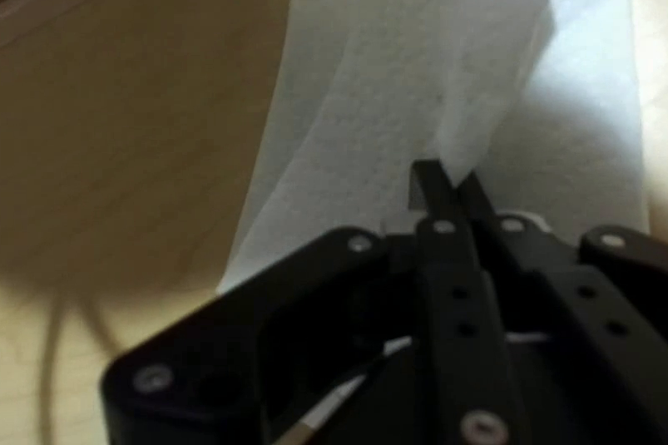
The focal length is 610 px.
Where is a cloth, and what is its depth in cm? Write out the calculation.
Position in the image: (383, 80)
Edges: (278, 71), (632, 38)
Size in the image = sqrt((632 - 278)**2 + (71 - 38)**2) = 356 px
True size ~ 10.2 cm
Distance = focal length * true size / size in the image = 610 * 10.2 / 356 = 17.5 cm
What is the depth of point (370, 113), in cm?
17.5
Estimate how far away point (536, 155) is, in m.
0.17
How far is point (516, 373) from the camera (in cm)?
8.0
